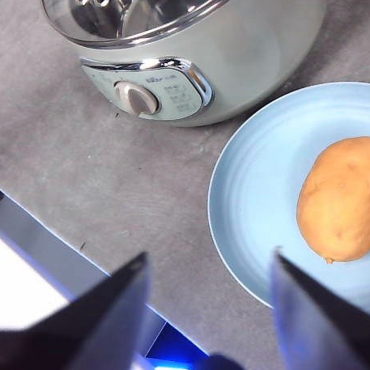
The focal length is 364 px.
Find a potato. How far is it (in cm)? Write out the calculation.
Position in the image: (344, 198)
Endpoints: (321, 256), (369, 136)
Span in pixels = √((369 − 321)² + (256 − 136)²) = 129 px
Actual span ≈ 9.3 cm
Distance from the camera = focal length × actual span / span in pixels = 364 × 9.3 / 129 = 26.2 cm
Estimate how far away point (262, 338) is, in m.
0.29
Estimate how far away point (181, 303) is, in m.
0.33
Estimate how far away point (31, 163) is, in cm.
46.1
